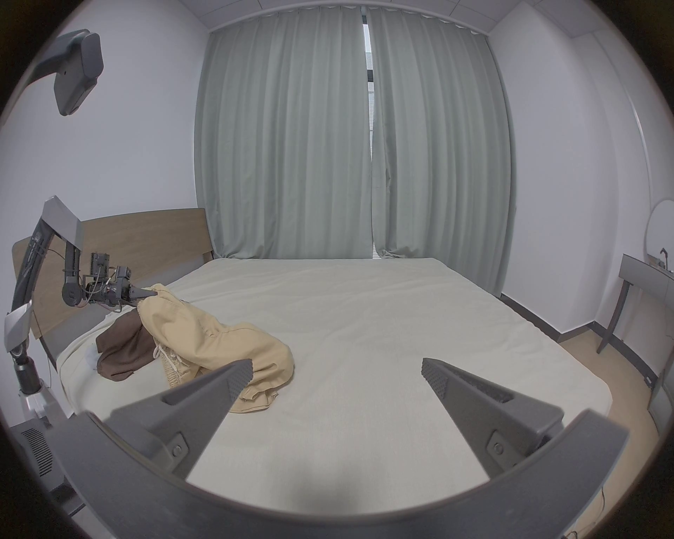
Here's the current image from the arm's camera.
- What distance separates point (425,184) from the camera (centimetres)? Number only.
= 123.2
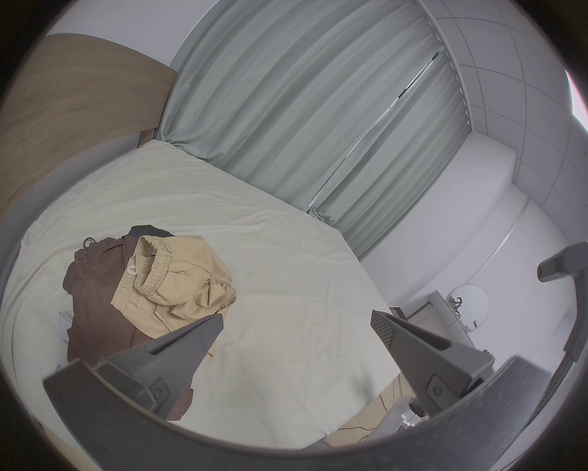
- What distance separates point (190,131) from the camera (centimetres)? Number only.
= 85.7
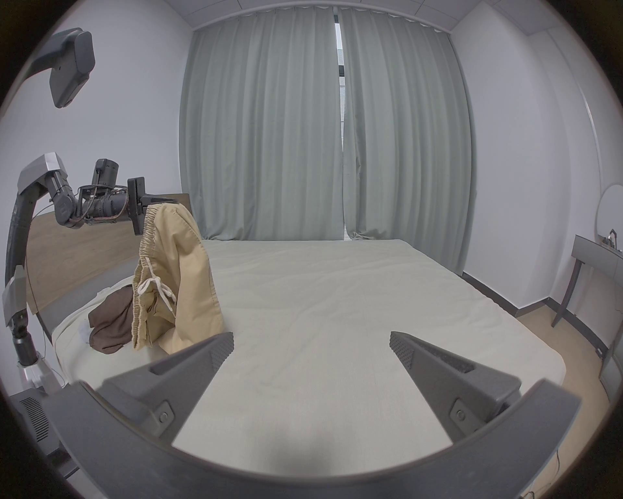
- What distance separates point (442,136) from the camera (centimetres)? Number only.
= 107.6
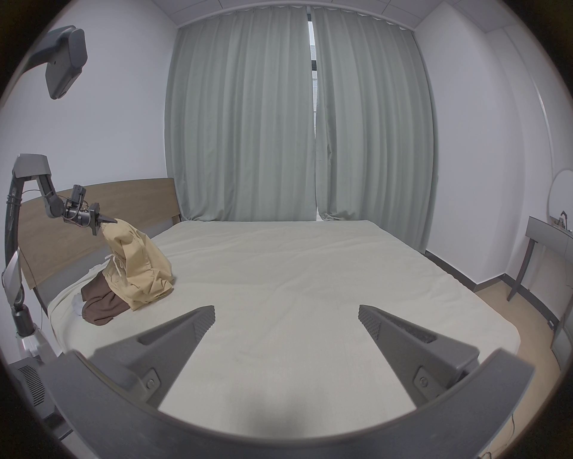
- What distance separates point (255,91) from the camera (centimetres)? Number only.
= 110.3
